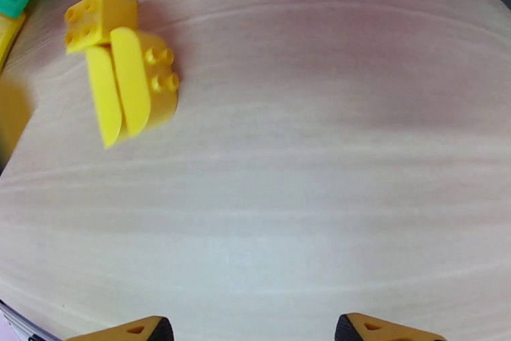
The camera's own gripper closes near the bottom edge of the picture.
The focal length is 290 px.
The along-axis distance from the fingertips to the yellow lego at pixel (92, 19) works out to 4 inches.
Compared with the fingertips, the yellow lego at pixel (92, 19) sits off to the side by 4 inches to the left.
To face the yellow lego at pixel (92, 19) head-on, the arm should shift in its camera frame up.
